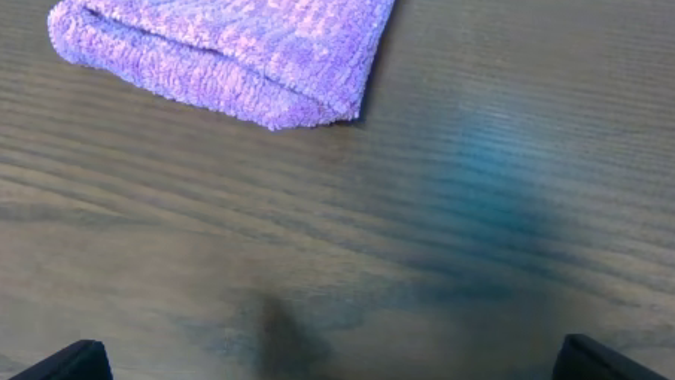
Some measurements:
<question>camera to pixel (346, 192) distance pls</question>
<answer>0.201 meters</answer>
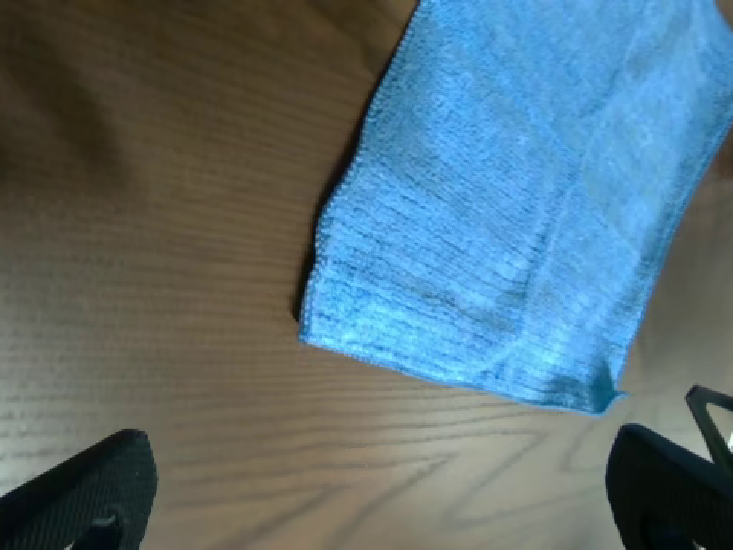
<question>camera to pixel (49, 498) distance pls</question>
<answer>0.072 meters</answer>
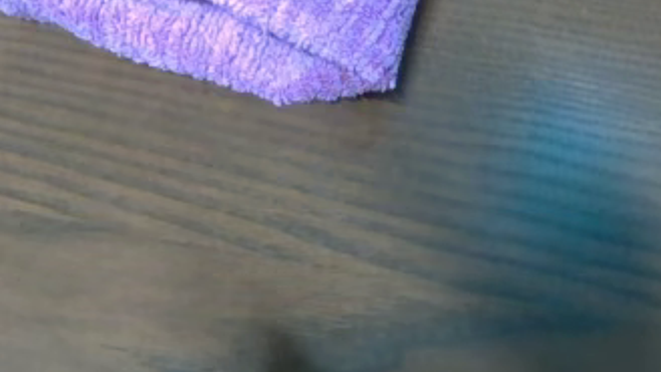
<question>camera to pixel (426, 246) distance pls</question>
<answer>0.191 meters</answer>
